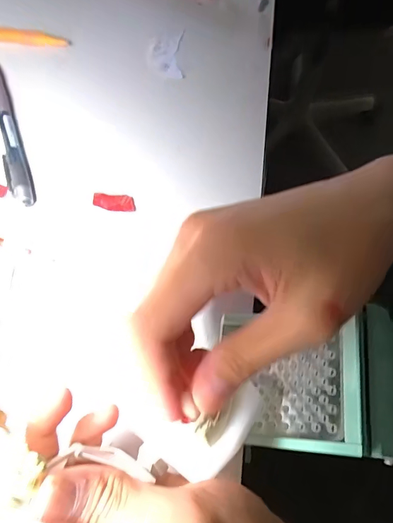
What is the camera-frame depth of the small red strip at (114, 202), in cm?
28.7
